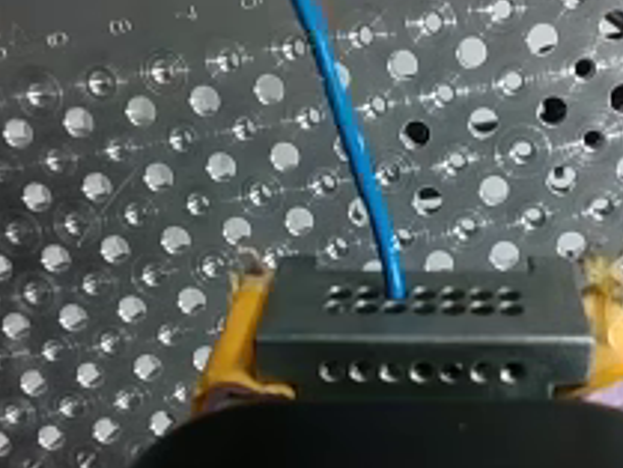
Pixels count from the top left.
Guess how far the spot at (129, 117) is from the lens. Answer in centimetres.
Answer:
Approx. 28.7 cm
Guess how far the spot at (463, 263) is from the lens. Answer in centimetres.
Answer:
Approx. 28.4 cm
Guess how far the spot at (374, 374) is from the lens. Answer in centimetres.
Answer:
Approx. 11.0 cm
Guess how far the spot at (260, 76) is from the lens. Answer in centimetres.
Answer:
Approx. 27.6 cm
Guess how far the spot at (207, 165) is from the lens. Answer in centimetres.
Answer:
Approx. 28.6 cm
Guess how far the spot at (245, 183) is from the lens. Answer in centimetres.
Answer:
Approx. 28.5 cm
